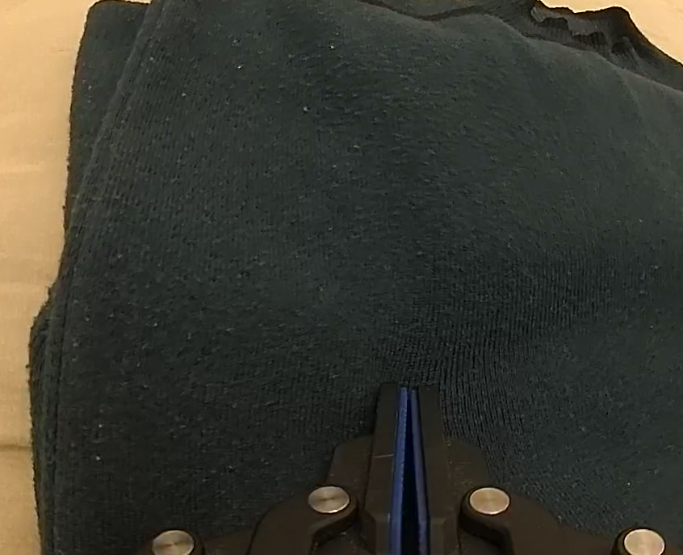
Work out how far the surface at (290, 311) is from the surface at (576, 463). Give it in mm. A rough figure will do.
76 mm
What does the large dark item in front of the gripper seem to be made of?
Knitted fabric
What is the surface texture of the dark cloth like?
It has fine knit ribbing with small bits of lint or pilling.
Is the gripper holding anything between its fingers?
No, the fingers are nearly closed with nothing visible between them.
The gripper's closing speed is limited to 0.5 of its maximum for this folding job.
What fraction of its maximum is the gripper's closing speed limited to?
0.5 of maximum
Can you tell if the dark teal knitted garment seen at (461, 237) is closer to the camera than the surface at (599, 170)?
Yes
